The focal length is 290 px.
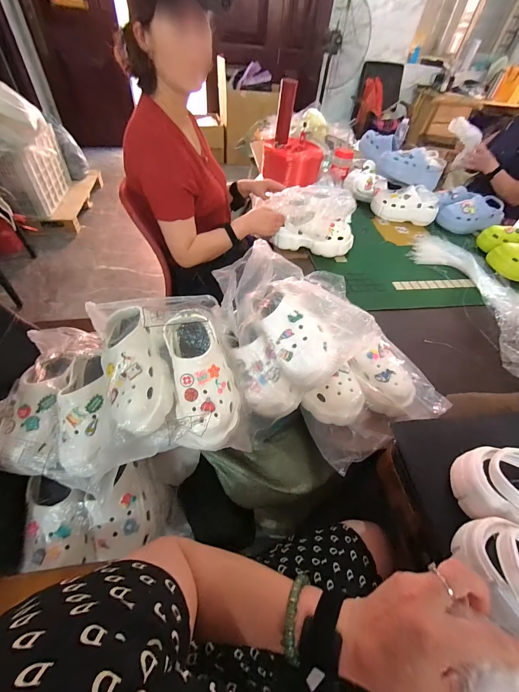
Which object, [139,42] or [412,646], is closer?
[412,646]

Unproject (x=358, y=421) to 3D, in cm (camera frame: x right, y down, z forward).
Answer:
(20.6, 15.6, 59.1)

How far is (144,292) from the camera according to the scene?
5.927ft

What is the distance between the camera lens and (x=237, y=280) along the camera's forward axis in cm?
57.7

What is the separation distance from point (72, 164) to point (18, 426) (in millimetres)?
2420

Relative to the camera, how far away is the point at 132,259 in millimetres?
1793

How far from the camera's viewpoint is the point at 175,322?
54.4 centimetres

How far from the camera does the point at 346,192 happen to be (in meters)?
0.876

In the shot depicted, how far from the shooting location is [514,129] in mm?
1392

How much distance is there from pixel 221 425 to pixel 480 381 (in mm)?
635

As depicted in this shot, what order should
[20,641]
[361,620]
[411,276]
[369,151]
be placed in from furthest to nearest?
[369,151] > [411,276] > [361,620] > [20,641]

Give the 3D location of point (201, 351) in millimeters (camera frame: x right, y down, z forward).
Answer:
(-105, 10, 522)

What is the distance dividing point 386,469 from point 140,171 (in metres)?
0.921

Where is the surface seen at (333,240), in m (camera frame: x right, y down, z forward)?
(0.241, -0.343, 0.924)

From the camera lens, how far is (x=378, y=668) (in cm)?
23.2

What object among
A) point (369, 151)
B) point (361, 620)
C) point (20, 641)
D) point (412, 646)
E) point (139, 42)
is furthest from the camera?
point (369, 151)

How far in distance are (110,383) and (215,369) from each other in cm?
18.1

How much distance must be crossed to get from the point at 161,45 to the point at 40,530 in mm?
998

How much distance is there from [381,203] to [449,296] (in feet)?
1.567

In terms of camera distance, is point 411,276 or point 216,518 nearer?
point 216,518

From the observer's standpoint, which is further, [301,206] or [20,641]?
[301,206]

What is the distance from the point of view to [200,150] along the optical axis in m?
0.863

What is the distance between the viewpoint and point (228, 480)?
0.670m
